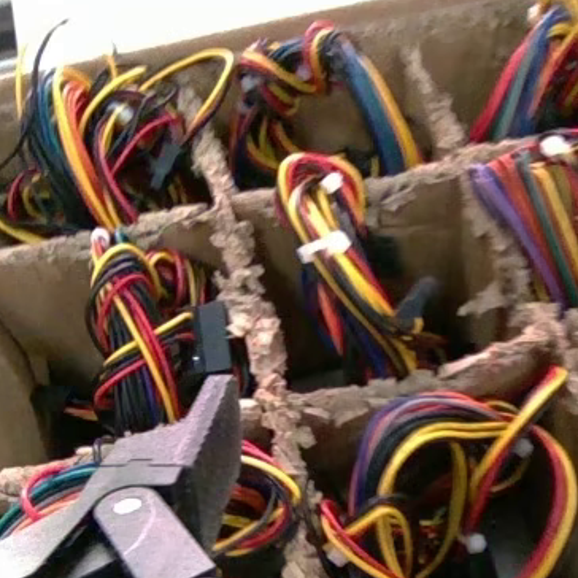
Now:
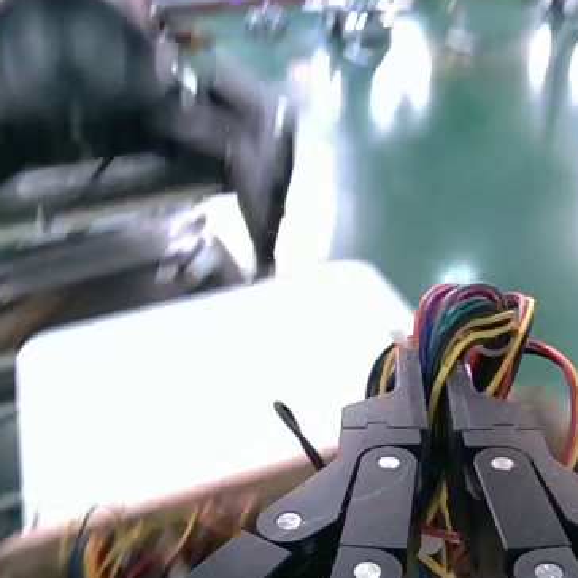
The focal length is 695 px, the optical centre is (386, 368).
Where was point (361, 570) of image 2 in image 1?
on the gripper
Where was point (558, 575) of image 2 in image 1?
on the gripper
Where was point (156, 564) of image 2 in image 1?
[176, 126]
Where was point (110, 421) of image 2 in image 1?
[129, 38]
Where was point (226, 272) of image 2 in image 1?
out of view
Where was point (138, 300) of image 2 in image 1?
out of view
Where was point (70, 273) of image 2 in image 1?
out of view
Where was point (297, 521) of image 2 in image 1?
on the gripper
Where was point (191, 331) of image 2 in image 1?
out of view
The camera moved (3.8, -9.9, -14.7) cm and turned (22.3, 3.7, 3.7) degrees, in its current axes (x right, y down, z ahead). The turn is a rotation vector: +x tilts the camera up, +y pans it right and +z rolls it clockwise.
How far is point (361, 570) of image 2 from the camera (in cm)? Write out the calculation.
In image 1: it moves with the camera, so can't triangulate
Estimated depth ≈ 9.1 cm
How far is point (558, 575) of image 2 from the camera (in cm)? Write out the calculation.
In image 1: it moves with the camera, so can't triangulate
Estimated depth ≈ 8.9 cm
